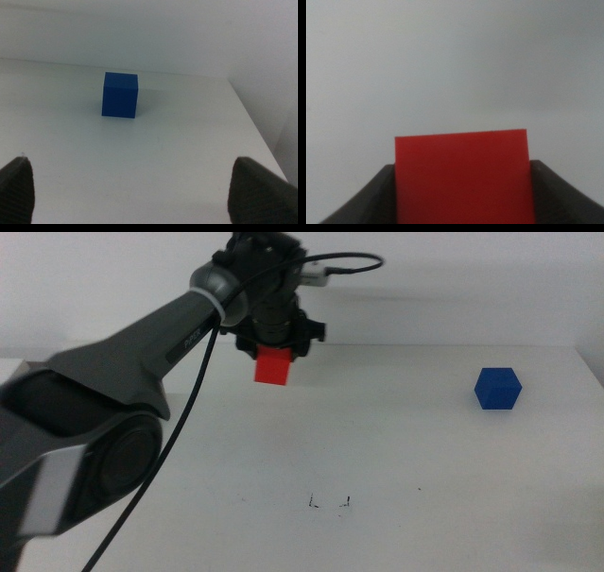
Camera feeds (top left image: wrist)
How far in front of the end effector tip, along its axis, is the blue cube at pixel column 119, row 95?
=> Approx. 13.3 in.
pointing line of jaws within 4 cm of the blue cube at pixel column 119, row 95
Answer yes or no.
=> no
